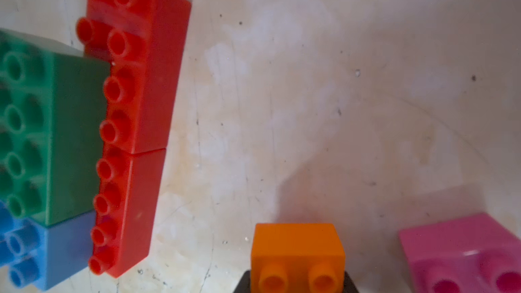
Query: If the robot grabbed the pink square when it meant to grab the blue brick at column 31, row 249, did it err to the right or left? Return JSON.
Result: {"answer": "right"}
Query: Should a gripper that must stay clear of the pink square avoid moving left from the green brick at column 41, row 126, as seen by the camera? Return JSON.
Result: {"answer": "no"}
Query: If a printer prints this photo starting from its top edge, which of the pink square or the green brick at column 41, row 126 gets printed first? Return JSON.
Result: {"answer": "the green brick"}
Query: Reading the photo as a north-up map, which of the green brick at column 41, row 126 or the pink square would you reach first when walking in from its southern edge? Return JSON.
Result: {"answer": "the pink square"}
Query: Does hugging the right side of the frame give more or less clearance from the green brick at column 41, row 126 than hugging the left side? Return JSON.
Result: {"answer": "more"}
